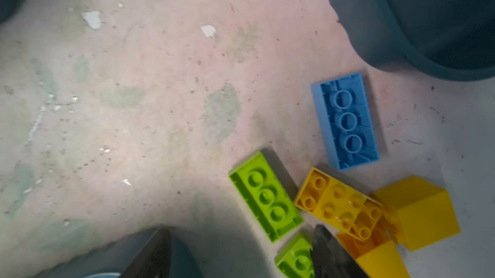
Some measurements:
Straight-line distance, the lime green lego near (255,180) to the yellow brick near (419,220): 12 cm.
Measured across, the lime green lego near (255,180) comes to 3 cm.
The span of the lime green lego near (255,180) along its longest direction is 6 cm.
